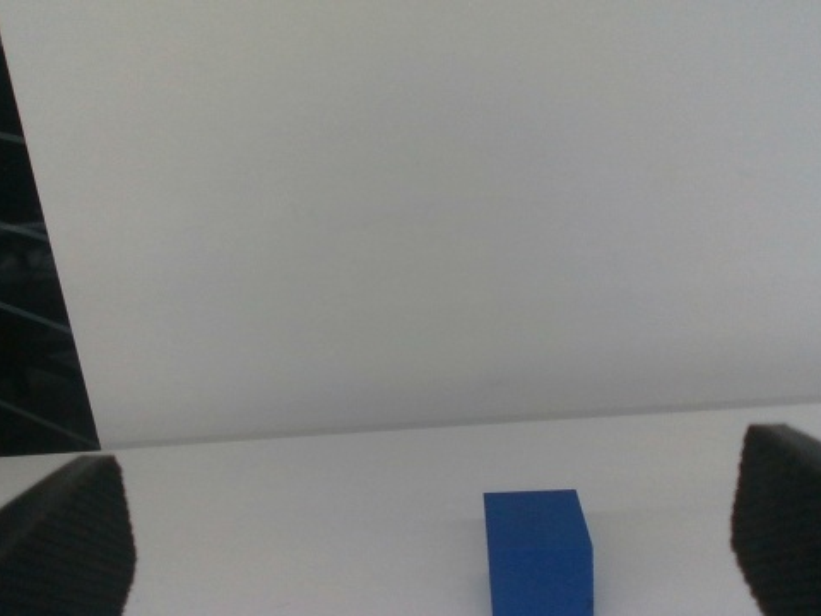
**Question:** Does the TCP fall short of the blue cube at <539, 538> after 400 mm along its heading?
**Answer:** No

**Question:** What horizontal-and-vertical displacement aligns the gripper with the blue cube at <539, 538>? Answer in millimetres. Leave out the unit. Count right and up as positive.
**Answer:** 63, -162

